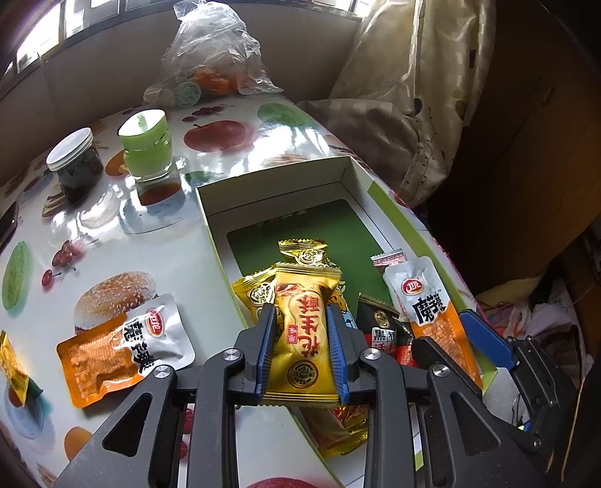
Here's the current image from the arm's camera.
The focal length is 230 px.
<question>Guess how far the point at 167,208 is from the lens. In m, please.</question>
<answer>Around 0.186 m.</answer>
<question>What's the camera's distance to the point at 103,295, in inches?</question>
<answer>About 5.2 in.</answer>
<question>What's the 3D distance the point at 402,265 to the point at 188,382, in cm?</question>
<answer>Straight line: 15.1 cm.</answer>
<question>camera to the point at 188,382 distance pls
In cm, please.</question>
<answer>It's roughly 6.6 cm from the lens.</answer>
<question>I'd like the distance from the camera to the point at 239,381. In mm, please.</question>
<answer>Around 69 mm.</answer>
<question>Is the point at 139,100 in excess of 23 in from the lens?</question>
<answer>No.</answer>
